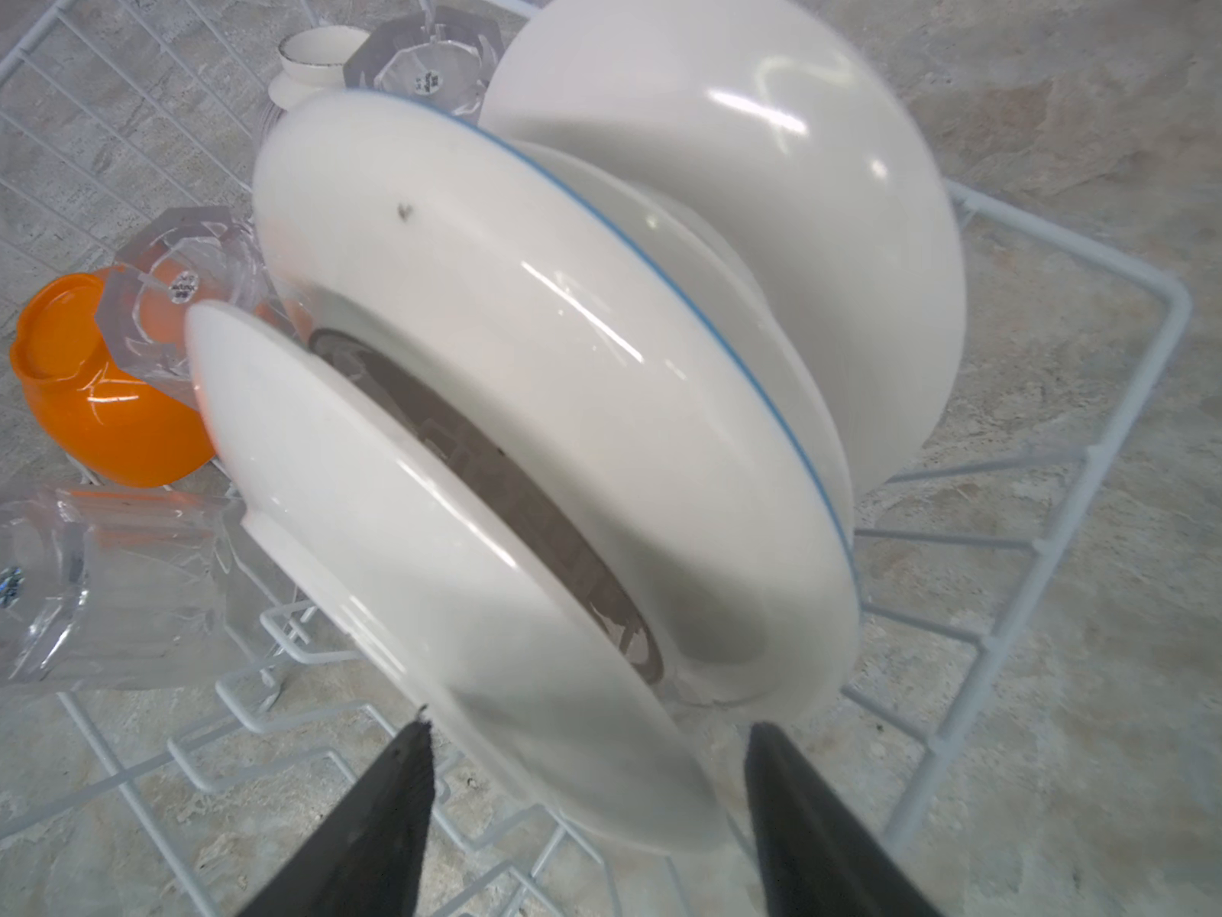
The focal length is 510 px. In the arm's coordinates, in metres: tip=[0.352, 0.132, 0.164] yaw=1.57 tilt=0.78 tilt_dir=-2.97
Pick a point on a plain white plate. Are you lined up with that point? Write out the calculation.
Plain white plate: pixel (717, 100)
Going straight down, the gripper lands at: (637, 677)
Offset right in the image ≈ 0.033 m
Offset up in the image ≈ 0.125 m
Image right, in the arm's axes = (cos(yaw), sin(yaw)) = (cos(1.57), sin(1.57)) = (0.001, 1.000)
Image up, in the arm's axes = (-sin(yaw), cos(yaw)) = (-1.000, 0.001)
Move = offset right · image right + offset up · image up = 0.033 · (0.001, 1.000) + 0.125 · (-1.000, 0.001) = (-0.125, 0.033) m
Goal = tip + move = (0.352, 0.132) + (-0.125, 0.033) = (0.227, 0.165) m
Distance to move = √((-0.125)² + 0.033²) = 0.129 m
Lined up (within 0.02 m)? 0.129 ≥ 0.02, so no
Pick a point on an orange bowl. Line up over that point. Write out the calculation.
Orange bowl: pixel (117, 422)
Going straight down, the gripper lands at: (637, 677)
Offset right in the image ≈ -0.246 m
Offset up in the image ≈ 0.112 m
Image right, in the arm's axes = (cos(yaw), sin(yaw)) = (cos(1.57), sin(1.57)) = (0.001, 1.000)
Image up, in the arm's axes = (-sin(yaw), cos(yaw)) = (-1.000, 0.001)
Move = offset right · image right + offset up · image up = -0.246 · (0.001, 1.000) + 0.112 · (-1.000, 0.001) = (-0.112, -0.246) m
Goal = tip + move = (0.352, 0.132) + (-0.112, -0.246) = (0.240, -0.114) m
Distance to move = √((-0.112)² + (-0.246)²) = 0.270 m
Lined up before moving (within 0.02 m)? 0.270 ≥ 0.02, so no
